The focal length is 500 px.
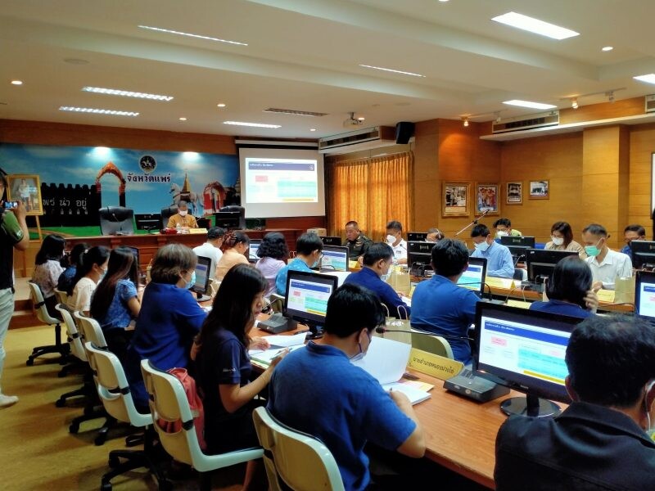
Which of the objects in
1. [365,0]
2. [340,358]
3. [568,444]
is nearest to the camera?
[568,444]

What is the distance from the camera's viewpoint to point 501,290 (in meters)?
4.65

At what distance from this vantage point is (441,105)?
8.20 meters

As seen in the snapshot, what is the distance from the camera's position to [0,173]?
3670 mm

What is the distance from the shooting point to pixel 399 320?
3.22 metres

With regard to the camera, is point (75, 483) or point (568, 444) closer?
point (568, 444)

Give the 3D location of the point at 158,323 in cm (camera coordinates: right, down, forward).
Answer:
(-90, 42, 265)

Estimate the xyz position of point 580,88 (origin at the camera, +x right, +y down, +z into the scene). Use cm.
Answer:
(356, -220, 698)

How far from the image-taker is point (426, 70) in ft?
19.4

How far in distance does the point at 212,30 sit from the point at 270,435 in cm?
393

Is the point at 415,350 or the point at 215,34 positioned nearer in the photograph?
the point at 415,350

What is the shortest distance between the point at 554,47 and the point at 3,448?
633 cm

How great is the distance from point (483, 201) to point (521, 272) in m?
4.87

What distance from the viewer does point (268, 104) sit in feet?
25.5

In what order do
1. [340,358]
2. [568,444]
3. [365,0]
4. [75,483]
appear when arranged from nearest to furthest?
1. [568,444]
2. [340,358]
3. [75,483]
4. [365,0]

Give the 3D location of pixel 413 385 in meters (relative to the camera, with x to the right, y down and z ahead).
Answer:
(0.37, 0.61, 2.17)

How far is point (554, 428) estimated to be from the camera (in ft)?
3.33

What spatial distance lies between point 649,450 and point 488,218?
9.82 m

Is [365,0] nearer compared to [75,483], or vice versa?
[75,483]

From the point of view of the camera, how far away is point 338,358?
1.55 metres

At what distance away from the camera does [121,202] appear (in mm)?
10234

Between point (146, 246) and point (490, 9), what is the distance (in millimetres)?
6756

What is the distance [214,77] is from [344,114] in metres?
3.32
